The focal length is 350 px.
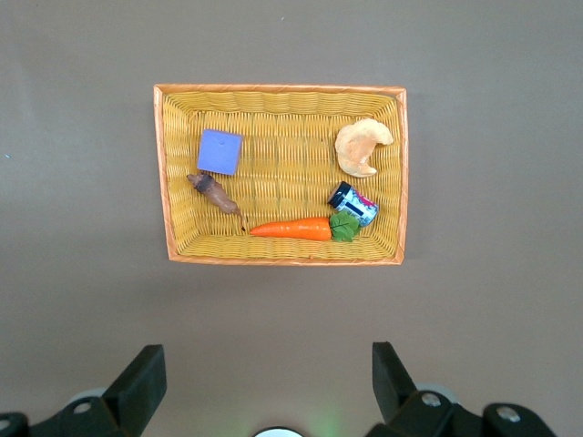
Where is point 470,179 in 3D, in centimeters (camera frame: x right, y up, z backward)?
(31.6, 7.2, -62.6)

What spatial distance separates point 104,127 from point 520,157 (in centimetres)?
73.7

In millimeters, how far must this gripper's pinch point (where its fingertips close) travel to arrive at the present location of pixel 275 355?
551

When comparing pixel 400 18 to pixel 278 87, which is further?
pixel 400 18

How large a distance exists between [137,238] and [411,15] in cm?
61.6

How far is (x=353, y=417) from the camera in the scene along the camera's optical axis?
695mm

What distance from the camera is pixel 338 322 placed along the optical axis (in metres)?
0.666

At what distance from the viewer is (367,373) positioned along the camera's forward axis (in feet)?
2.237

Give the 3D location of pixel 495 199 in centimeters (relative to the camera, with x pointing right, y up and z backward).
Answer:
(36.3, 3.6, -63.1)

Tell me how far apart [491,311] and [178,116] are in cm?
66.8

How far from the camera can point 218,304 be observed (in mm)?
662

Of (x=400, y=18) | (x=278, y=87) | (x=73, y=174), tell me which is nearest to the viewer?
(x=278, y=87)

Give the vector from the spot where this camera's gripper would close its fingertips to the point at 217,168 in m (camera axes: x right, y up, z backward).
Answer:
(-0.111, 0.141, -0.398)

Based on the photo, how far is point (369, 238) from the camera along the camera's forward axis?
2.073ft

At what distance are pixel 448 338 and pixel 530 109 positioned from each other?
0.439 meters

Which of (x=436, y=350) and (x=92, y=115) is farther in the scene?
(x=436, y=350)

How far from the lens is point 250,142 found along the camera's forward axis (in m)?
0.613

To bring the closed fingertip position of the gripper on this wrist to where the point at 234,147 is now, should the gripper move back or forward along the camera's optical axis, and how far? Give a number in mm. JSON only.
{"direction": "forward", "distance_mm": 393}

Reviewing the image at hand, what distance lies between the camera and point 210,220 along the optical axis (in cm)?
63.2

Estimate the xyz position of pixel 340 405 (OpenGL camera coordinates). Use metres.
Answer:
(0.092, -0.367, -0.691)

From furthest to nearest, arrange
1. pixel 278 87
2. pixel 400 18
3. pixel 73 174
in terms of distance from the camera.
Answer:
pixel 73 174, pixel 400 18, pixel 278 87

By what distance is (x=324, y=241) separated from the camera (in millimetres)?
620

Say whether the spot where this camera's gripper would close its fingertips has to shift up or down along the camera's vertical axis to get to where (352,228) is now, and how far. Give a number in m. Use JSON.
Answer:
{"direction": "up", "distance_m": 0.046}

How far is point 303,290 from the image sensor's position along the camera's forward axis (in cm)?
65.7

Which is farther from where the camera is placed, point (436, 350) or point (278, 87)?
point (436, 350)

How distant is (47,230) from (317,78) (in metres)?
0.560

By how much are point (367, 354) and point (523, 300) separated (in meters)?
0.311
